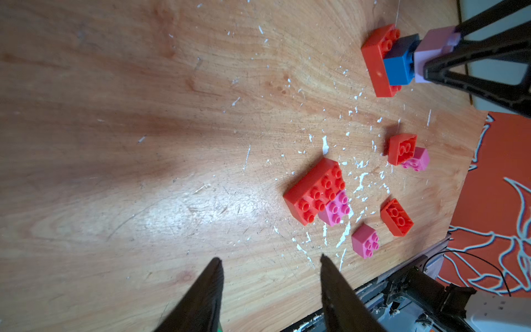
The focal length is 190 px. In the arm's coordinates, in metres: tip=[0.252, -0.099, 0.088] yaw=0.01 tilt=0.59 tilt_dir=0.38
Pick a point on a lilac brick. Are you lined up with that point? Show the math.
Lilac brick: at (336, 209)
Going straight down, the gripper lands at: (222, 205)
Gap right in the image ≈ 0.116 m
Gap up in the image ≈ -0.026 m
Image right, in the arm's axes = (cos(yaw), sin(yaw)) = (cos(0.01), sin(0.01)) = (1.000, 0.010)
Image up, in the arm's axes = (-sin(yaw), cos(yaw)) = (-0.010, 1.000)
Move = gap right × image right + gap up × image up = 0.116 × (1.000, 0.010) + (-0.026) × (-0.010, 1.000) = (0.116, -0.025) m
Target = tip + move = (0.252, -0.099) + (0.116, -0.025) = (0.368, -0.124) m
Distance to move = √(0.116² + (-0.025)²) = 0.119 m
Lined up (within 0.02 m)? 0.119 ≥ 0.02, so no
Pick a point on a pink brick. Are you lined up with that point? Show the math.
Pink brick: at (366, 239)
Going straight down, the gripper lands at: (222, 205)
Gap right in the image ≈ 0.196 m
Gap up in the image ≈ -0.098 m
Image right, in the arm's axes = (cos(yaw), sin(yaw)) = (cos(0.01), sin(0.01)) = (1.000, 0.010)
Image up, in the arm's axes = (-sin(yaw), cos(yaw)) = (-0.010, 1.000)
Move = gap right × image right + gap up × image up = 0.196 × (1.000, 0.010) + (-0.098) × (-0.010, 1.000) = (0.197, -0.096) m
Target = tip + move = (0.252, -0.099) + (0.197, -0.096) = (0.449, -0.195) m
Distance to move = √(0.197² + (-0.096)²) = 0.219 m
Lined up (within 0.02 m)? 0.219 ≥ 0.02, so no
